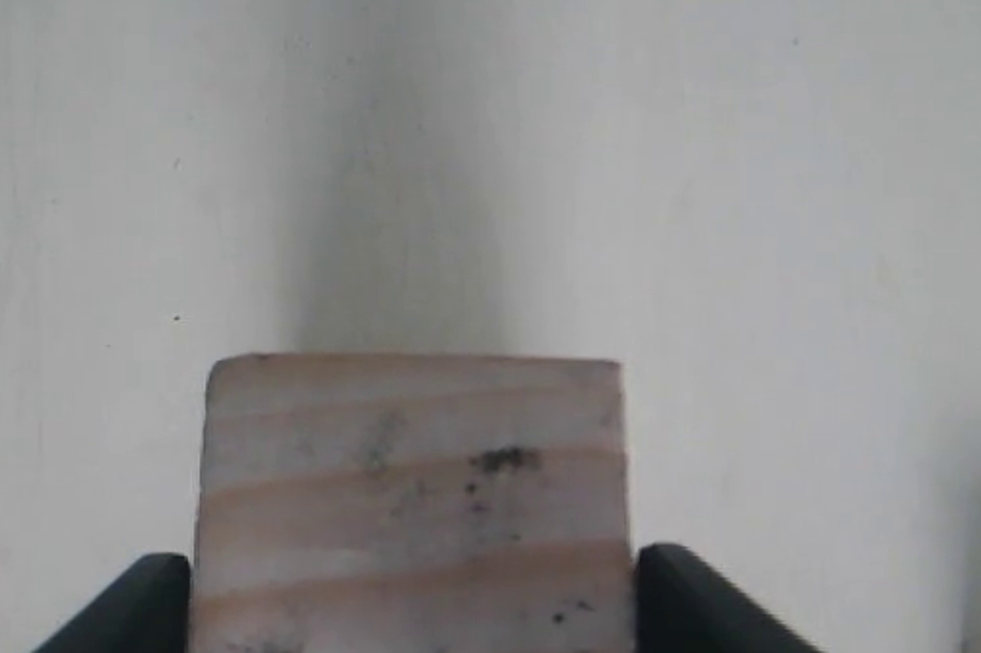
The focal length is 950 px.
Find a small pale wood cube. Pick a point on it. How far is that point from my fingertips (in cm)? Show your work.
Where the fingertips would meet: at (414, 624), depth ≈ 12.0 cm
Small pale wood cube: at (411, 632), depth ≈ 10.3 cm
Ahead = object depth − fingertip depth = 10.3 − 12.0 = -1.7 cm
Right of the fingertips ≈ -0.1 cm
Down from the fingertips ≈ -0.4 cm
Straight-line distance = √(ahead² + right² + down²) = √((-1.7)² + (-0.1)² + (-0.4)²) = 1.7 cm
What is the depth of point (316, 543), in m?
0.105
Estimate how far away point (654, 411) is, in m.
0.307
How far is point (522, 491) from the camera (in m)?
0.107
